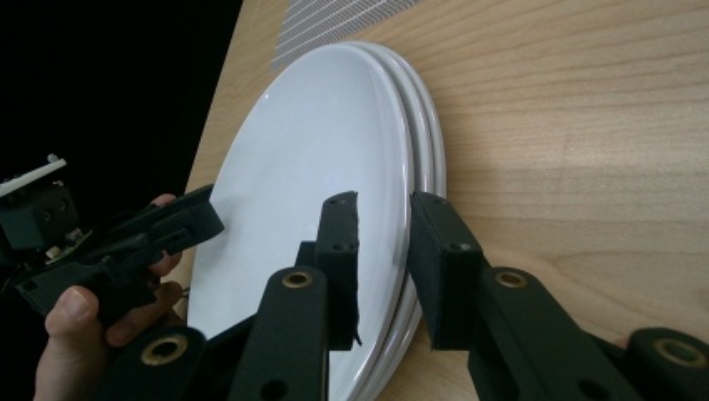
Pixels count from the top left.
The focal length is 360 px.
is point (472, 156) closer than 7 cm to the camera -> No.
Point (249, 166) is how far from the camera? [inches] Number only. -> 9.9
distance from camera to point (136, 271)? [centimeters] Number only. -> 23.1
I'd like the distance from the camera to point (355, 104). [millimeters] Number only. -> 175
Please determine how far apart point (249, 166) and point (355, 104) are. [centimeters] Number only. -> 10.6
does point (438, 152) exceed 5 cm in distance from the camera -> Yes.
